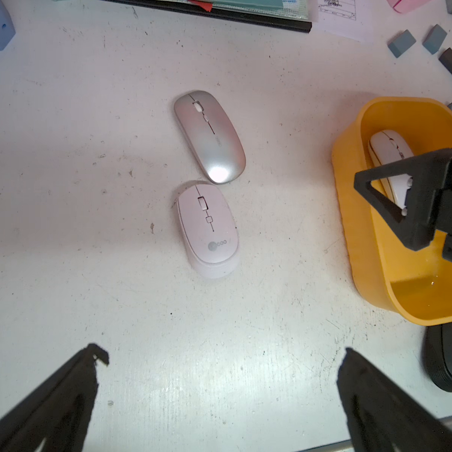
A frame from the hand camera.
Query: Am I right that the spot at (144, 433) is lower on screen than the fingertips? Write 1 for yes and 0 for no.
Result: 1.
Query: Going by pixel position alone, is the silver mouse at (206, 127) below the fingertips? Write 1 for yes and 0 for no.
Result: 0.
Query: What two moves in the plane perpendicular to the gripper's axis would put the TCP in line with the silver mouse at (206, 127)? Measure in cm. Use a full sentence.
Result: Aligning the claw with the silver mouse at (206, 127) in the gripper's frame takes 1.1cm to the left and 4.6cm up.
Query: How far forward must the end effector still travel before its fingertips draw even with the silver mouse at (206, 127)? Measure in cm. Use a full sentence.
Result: The remaining forward travel before the fingers are even with the silver mouse at (206, 127) is 25.3cm.
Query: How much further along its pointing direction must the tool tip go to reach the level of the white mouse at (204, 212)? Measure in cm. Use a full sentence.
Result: In the pointing direction, the distance still to close between the jaws and the white mouse at (204, 212) is 18.5cm.
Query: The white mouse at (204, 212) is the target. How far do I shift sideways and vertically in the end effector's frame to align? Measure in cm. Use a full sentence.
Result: The sideways and vertical offset from the gripper's axis to the white mouse at (204, 212) is 1.2cm to the left and 2.6cm down.
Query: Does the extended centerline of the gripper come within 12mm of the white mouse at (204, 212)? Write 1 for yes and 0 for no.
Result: 0
